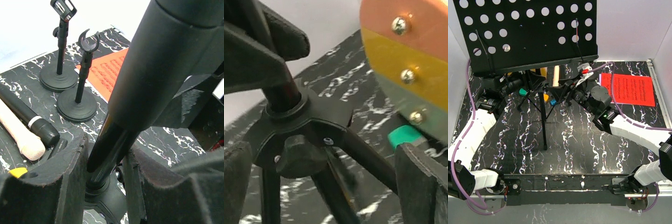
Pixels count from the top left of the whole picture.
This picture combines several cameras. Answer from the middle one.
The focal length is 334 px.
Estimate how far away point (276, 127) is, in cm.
18.5
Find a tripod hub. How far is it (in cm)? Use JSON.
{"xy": [299, 151], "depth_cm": 16.9}
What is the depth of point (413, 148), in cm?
13.5
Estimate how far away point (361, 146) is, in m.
0.201
